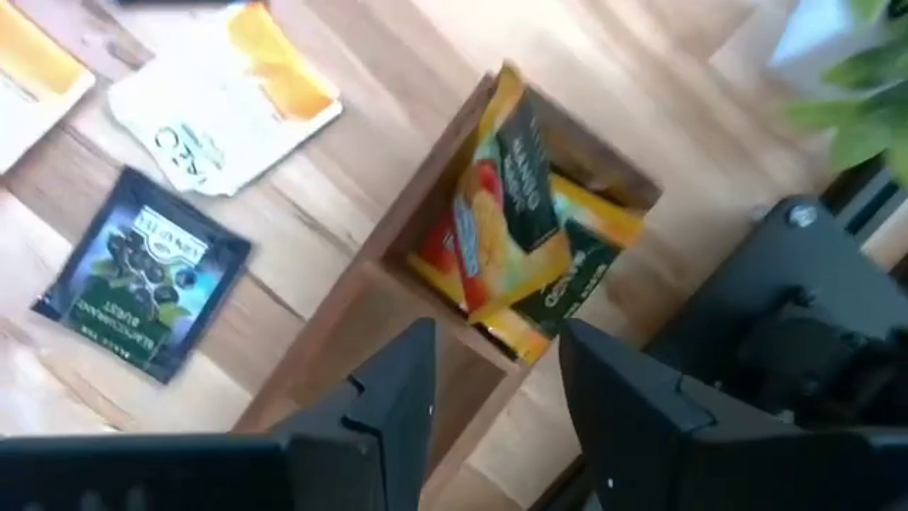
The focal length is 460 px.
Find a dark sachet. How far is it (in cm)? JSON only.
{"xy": [156, 263], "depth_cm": 20.5}
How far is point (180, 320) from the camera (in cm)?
20.8
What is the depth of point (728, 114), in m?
0.22
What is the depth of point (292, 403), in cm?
19.6
